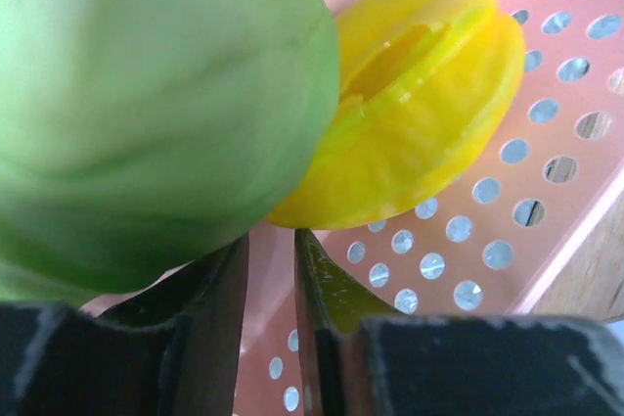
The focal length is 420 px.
**Question:** How far off is the yellow ribbed toy fruit from the hand's fingertips in cm? Round it.
**Answer:** It's 8 centimetres.

